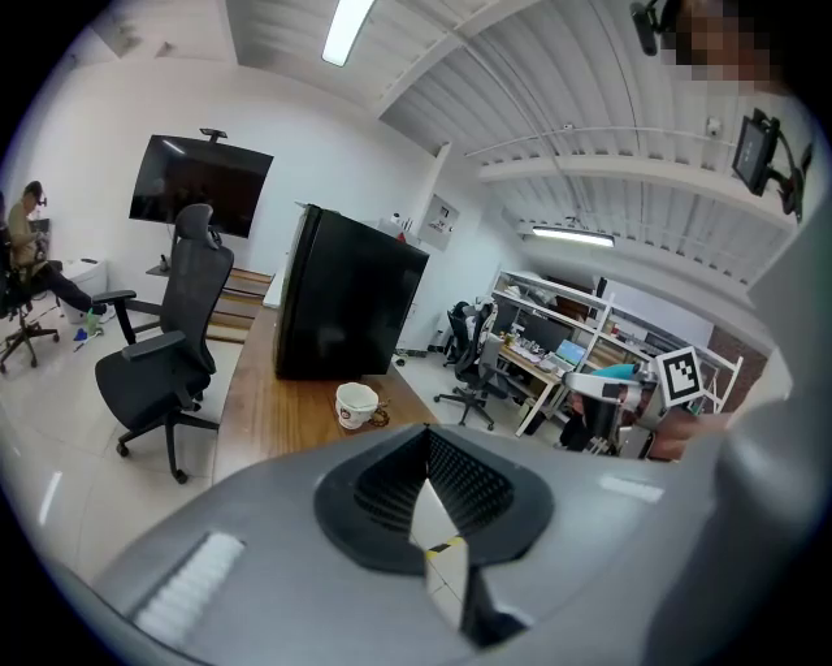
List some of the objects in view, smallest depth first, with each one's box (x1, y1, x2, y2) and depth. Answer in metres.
- wooden desk: [213, 307, 436, 483], 0.366 m
- white cup: [335, 382, 380, 429], 0.483 m
- wooden desk: [499, 346, 560, 437], 1.671 m
- black office chair: [434, 306, 508, 431], 1.833 m
- laptop: [554, 340, 586, 372], 1.942 m
- black monitor: [521, 313, 572, 351], 2.380 m
- white metal shelf: [502, 271, 607, 307], 2.389 m
- black office chair: [443, 311, 469, 367], 2.792 m

